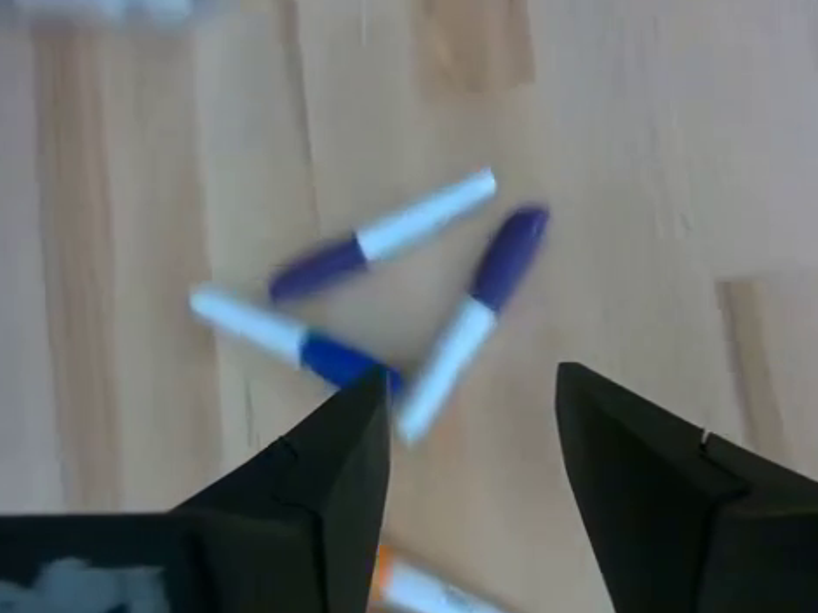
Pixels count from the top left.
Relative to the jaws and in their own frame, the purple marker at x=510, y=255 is 1.5 centimeters right, 0.3 centimeters up and 8.6 centimeters forward.
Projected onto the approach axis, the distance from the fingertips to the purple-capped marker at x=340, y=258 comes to 9.4 centimeters.
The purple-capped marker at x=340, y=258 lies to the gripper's left.
